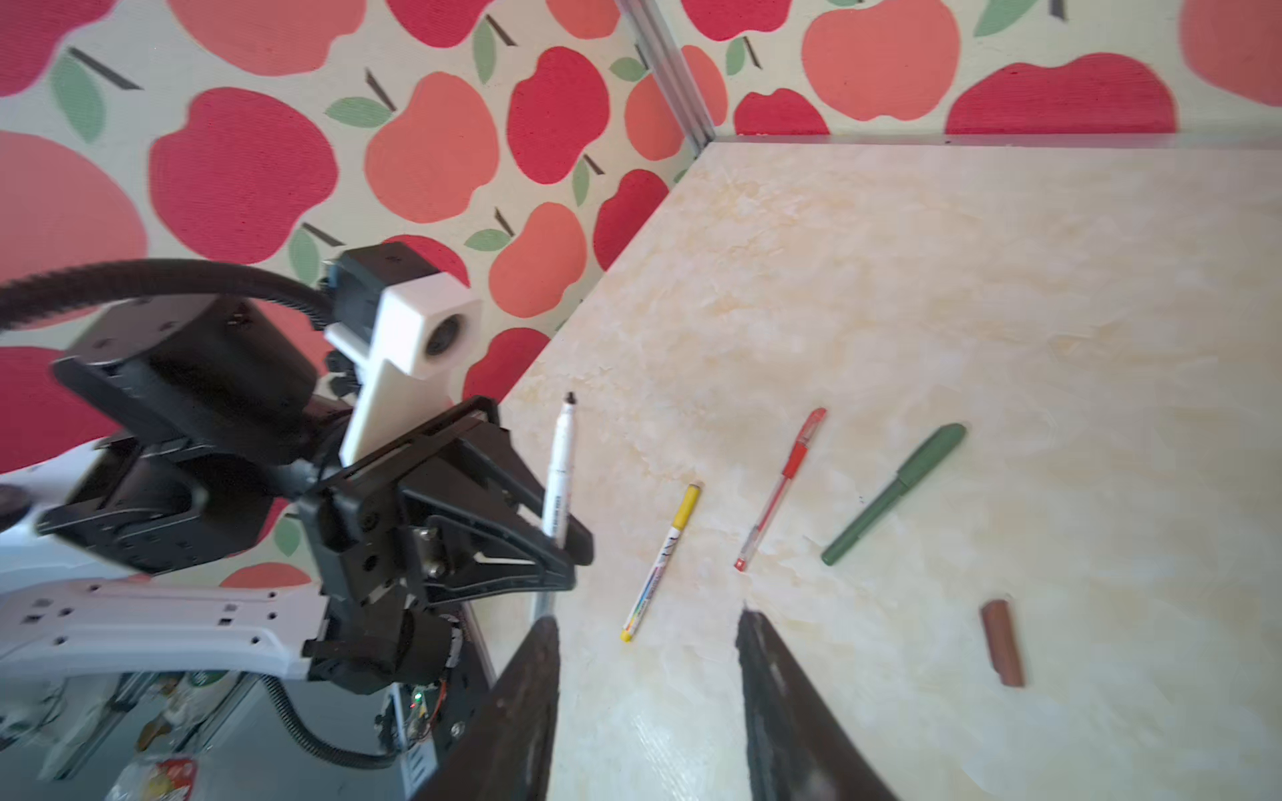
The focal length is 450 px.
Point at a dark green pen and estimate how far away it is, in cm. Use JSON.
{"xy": [928, 454], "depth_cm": 33.5}
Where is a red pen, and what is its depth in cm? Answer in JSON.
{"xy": [816, 415], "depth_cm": 40.1}
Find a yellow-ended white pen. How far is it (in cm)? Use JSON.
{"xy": [692, 490], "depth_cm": 42.8}
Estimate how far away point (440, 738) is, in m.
0.441
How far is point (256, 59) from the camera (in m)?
0.474
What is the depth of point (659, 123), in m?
0.774
